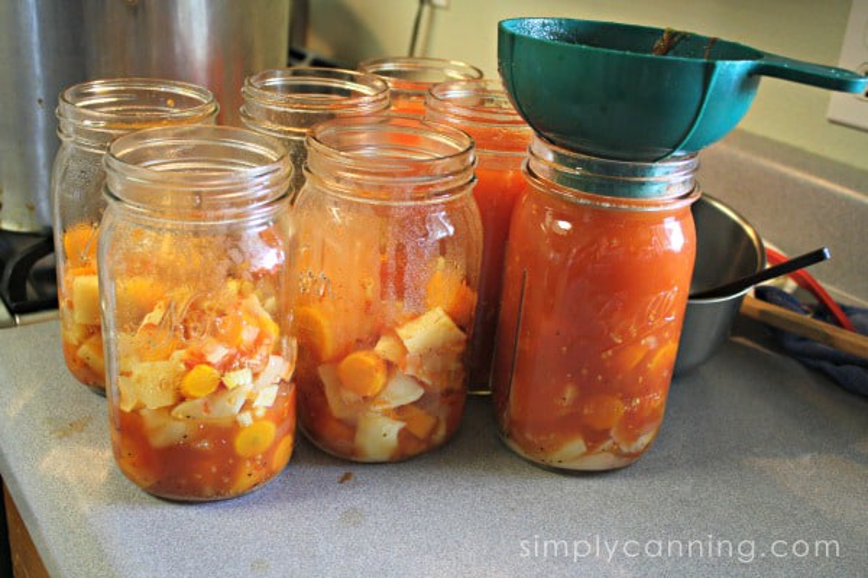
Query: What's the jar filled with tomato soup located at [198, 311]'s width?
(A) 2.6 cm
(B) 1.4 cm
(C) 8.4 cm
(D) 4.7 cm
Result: (C) 8.4 cm
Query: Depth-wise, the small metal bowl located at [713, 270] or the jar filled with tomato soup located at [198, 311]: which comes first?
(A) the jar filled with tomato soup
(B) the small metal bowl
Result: (A) the jar filled with tomato soup
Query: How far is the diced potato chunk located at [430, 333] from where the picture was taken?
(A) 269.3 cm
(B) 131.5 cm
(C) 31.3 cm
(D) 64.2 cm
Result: (D) 64.2 cm
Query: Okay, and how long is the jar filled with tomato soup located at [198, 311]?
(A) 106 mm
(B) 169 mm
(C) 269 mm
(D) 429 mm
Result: (B) 169 mm
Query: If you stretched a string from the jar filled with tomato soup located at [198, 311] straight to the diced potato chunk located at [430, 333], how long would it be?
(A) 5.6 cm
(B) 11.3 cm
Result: (B) 11.3 cm
